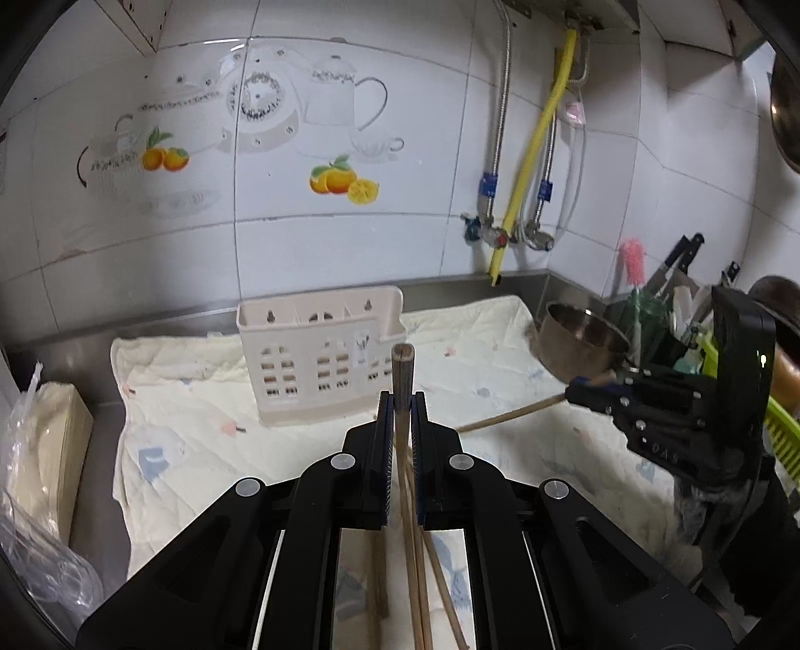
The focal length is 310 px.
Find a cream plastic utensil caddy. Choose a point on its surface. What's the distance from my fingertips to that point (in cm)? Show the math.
Where the fingertips would meet: at (402, 403), depth ~ 13.1 cm
Cream plastic utensil caddy: at (318, 353), depth ~ 31.7 cm
Forward = object depth - fingertip depth = 31.7 - 13.1 = 18.6 cm
Right of the fingertips ~ -8.9 cm
Down from the fingertips ~ -0.3 cm
Straight-line distance = sqrt(forward**2 + right**2 + down**2) = sqrt(18.6**2 + (-8.9)**2 + (-0.3)**2) = 20.6 cm
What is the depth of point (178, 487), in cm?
23.1
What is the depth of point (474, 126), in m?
0.42
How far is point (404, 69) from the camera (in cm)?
32.5
